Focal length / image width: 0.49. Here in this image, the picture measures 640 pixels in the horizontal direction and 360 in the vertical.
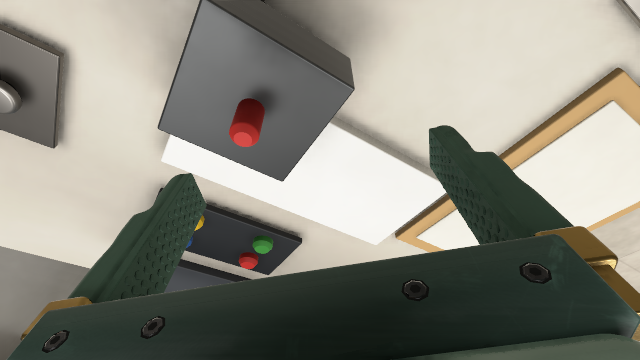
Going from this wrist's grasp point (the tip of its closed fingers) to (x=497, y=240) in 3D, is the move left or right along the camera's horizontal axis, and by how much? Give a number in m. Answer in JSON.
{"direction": "right", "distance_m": 0.055}

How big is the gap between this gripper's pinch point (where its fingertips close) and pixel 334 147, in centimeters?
18.3

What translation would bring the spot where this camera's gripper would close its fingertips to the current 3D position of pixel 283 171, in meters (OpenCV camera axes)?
(-0.027, -0.002, 0.126)

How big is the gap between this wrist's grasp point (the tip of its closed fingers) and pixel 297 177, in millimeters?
211

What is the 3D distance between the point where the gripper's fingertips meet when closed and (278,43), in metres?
0.10

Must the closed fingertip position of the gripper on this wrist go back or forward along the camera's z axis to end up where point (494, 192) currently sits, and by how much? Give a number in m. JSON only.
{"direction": "back", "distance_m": 0.057}

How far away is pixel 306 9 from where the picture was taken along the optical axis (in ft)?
0.84

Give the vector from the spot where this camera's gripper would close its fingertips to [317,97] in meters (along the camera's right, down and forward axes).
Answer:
(0.003, -0.053, 0.075)

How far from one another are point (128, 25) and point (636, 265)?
9.967 feet

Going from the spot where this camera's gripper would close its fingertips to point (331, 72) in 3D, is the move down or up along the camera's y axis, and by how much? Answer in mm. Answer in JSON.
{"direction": "up", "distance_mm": 68}

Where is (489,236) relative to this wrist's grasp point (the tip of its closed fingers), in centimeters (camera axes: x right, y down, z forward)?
(5.5, 2.2, -5.7)

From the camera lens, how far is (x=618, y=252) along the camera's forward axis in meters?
2.04

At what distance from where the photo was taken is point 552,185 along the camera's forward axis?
14.91 inches

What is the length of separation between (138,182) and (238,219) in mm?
129

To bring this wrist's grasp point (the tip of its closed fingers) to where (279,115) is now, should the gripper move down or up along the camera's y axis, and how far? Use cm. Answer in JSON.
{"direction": "up", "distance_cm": 4.3}

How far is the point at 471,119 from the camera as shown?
32.9 centimetres

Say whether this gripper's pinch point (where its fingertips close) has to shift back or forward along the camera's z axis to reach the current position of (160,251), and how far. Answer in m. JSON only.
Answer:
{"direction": "back", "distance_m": 0.036}

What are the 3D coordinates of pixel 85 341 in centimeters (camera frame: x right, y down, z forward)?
(-4.6, 3.1, 6.2)

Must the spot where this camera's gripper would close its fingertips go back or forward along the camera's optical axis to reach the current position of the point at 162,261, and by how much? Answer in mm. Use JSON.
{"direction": "back", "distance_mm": 36}

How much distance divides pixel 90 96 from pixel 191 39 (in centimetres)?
18.1
